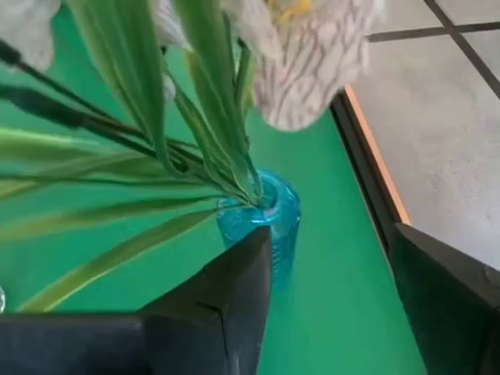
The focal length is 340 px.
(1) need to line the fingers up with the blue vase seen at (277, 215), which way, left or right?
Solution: left
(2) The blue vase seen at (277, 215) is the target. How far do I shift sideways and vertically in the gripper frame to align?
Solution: left 19 mm; down 29 mm
